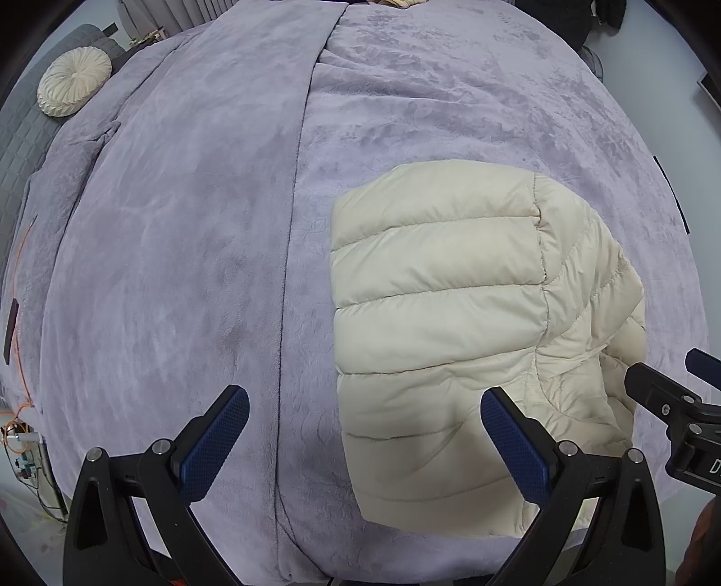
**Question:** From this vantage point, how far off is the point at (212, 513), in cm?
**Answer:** Around 22.9 centimetres.

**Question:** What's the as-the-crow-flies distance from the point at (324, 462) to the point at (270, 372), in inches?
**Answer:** Best guess: 4.2 inches.

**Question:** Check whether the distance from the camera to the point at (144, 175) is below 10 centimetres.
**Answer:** No.

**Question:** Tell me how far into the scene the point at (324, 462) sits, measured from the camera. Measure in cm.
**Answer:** 24.3 centimetres.

